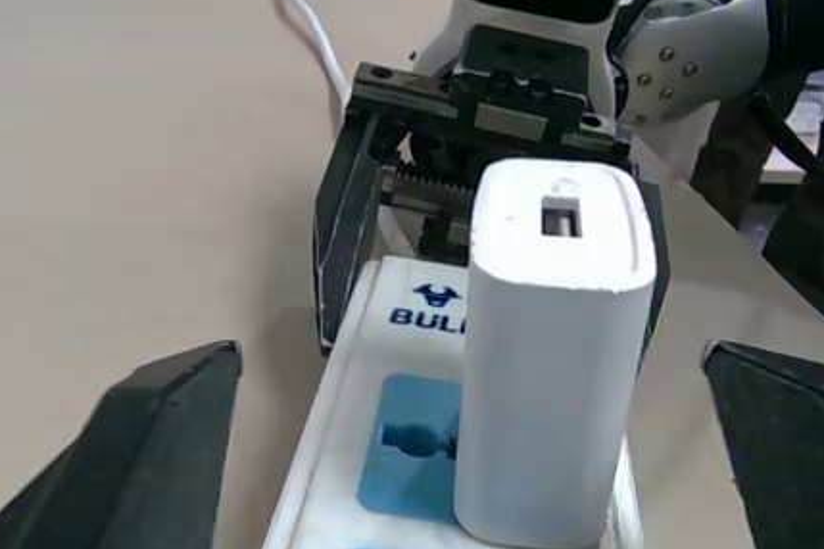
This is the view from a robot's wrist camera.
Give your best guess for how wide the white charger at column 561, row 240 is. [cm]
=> Probably around 2.2 centimeters.
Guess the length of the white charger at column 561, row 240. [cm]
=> My estimate is 5.6 centimeters.
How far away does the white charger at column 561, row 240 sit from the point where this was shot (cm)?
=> 9.8 centimeters, roughly.
